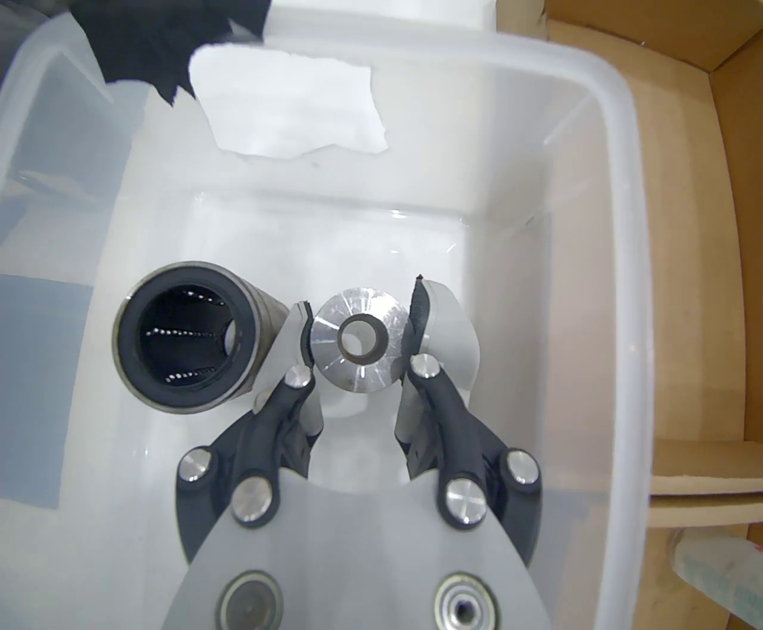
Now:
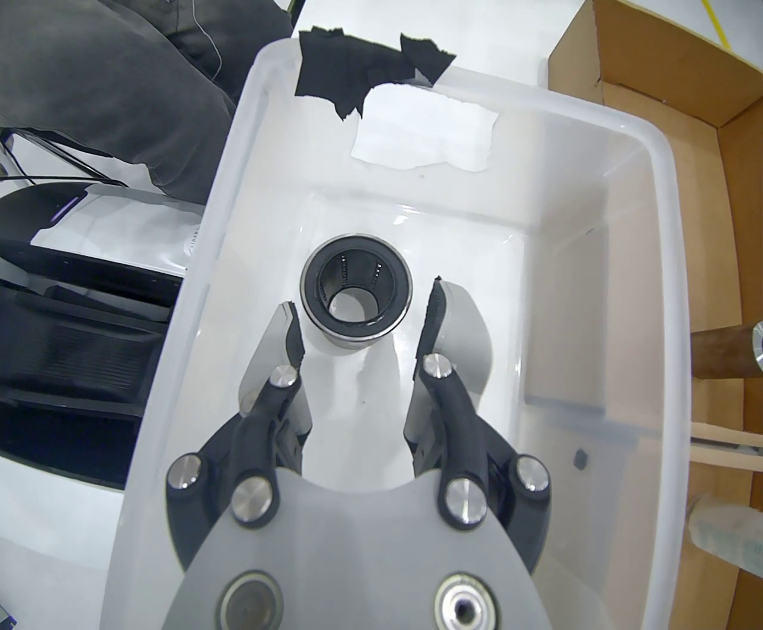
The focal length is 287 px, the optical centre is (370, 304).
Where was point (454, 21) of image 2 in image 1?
out of view
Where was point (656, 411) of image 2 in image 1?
[602, 500]
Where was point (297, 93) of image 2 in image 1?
[106, 80]
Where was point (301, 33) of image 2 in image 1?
[71, 5]
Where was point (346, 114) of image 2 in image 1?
[173, 97]
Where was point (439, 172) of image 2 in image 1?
[333, 157]
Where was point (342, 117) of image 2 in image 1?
[170, 101]
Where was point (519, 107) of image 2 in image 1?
[394, 54]
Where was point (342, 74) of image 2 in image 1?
[141, 45]
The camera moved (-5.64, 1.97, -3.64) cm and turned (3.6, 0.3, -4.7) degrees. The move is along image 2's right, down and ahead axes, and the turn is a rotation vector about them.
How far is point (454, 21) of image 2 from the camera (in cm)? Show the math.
Same point in image 1: out of view, so can't triangulate
Depth ≈ 26.1 cm
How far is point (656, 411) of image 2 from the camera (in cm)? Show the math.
Same point in image 1: (602, 500)
Lens distortion: too large to triangulate
Depth ≈ 10.4 cm
